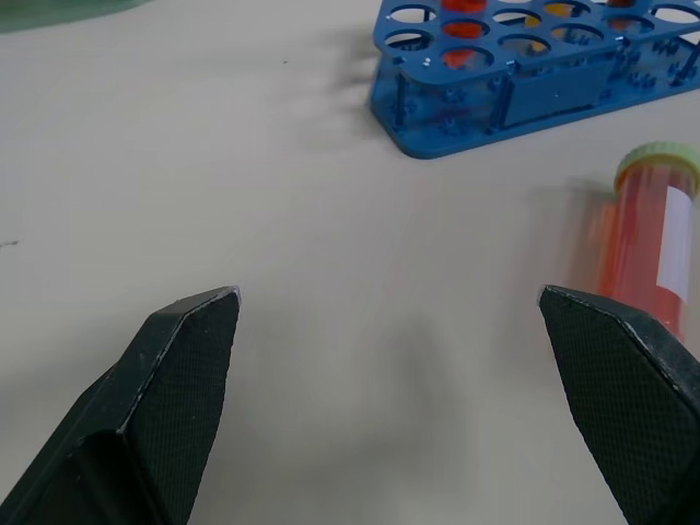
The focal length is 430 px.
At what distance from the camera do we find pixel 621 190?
0.632 ft

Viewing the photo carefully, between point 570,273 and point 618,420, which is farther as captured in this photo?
point 570,273

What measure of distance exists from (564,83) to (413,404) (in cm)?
20.6

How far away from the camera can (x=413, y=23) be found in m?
0.251

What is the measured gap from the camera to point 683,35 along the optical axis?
27.2cm

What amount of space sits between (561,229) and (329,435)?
14.4cm

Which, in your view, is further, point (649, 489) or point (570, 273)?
point (570, 273)

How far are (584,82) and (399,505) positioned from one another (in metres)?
0.247

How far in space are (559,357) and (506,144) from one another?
18.4 cm

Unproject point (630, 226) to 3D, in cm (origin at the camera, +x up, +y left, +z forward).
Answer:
(1.5, -11.3, 17.1)

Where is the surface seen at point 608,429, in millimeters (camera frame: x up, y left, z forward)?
(-29, -46, 75)

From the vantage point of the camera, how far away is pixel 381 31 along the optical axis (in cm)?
24.9

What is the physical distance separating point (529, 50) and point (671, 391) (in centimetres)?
22.6

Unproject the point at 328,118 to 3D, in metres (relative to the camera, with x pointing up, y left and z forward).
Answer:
(0.089, 0.013, 0.265)

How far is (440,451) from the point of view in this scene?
5.04 inches

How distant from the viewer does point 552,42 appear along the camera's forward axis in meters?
0.234

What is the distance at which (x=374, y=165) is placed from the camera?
0.773 ft

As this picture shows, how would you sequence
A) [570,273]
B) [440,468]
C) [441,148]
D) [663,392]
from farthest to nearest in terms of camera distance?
[441,148] → [570,273] → [440,468] → [663,392]

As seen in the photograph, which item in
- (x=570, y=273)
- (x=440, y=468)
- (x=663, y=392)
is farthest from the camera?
(x=570, y=273)

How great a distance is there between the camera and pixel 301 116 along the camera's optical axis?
0.874 ft

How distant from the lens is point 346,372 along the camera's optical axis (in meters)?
0.147

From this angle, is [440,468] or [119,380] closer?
[119,380]
